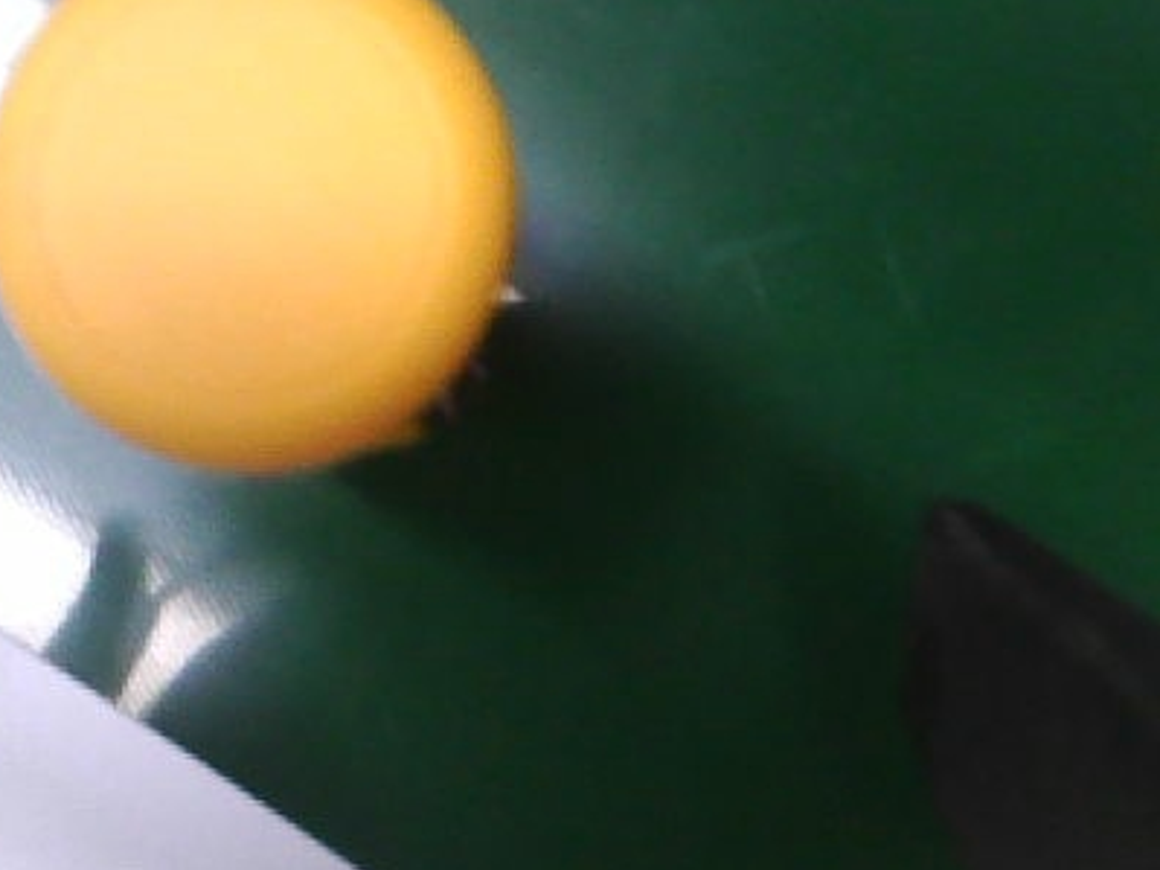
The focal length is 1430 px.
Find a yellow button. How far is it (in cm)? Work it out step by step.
Position in the image: (251, 187)
Edges: (30, 52), (476, 342)
Span in the image = sqrt((476 - 30)^2 + (342 - 52)^2) = 532 px
Physical span ≈ 3.2 cm
Distance = focal length * physical span / span in the image = 1430 * 3.2 / 532 = 8.6 cm
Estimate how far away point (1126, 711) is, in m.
0.084
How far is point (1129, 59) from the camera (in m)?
0.174
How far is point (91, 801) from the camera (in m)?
0.237
